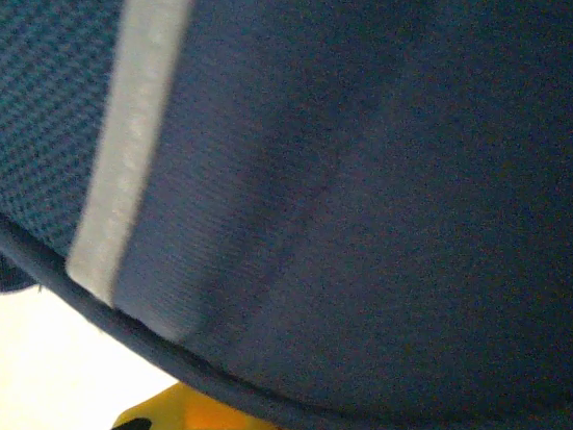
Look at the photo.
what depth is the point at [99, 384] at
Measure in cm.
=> 22.5 centimeters
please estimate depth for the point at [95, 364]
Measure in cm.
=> 22.2 centimeters
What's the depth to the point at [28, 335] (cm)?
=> 24.7 centimeters
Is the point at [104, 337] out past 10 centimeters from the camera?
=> Yes
